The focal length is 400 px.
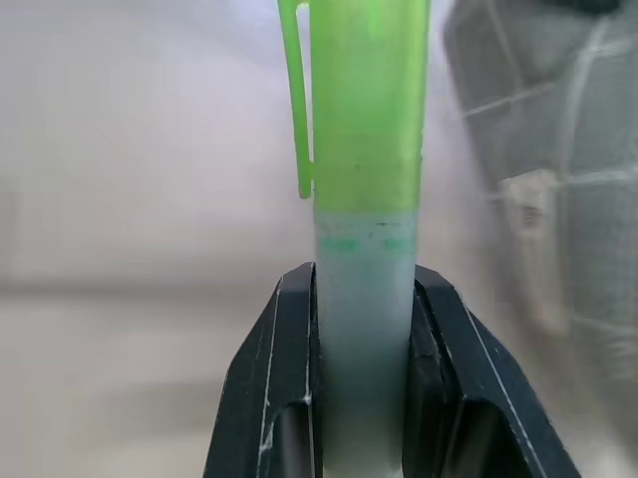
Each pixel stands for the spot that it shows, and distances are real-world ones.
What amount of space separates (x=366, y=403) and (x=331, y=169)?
0.131ft

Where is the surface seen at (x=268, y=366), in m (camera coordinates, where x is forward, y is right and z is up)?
(0.062, -0.007, -0.020)

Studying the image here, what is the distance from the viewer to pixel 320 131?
62 mm

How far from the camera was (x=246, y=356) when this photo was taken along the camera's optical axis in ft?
0.21

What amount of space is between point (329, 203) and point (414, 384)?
3.2 centimetres

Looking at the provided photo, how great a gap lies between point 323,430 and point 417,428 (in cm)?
1.8

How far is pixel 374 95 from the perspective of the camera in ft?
0.19

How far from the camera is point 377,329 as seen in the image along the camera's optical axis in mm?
64

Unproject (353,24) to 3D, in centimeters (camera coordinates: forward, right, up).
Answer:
(5.6, 0.6, 3.0)

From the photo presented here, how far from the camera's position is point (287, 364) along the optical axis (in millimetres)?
62

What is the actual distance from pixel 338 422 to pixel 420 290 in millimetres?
29

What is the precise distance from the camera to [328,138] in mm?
61

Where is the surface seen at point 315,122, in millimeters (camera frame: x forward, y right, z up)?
(63, 0, 18)

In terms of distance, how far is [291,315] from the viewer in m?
0.07

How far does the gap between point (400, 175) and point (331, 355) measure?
3.2cm

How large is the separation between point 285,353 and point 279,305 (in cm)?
1.2

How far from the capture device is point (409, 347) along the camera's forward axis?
68mm

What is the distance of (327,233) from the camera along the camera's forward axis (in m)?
0.06
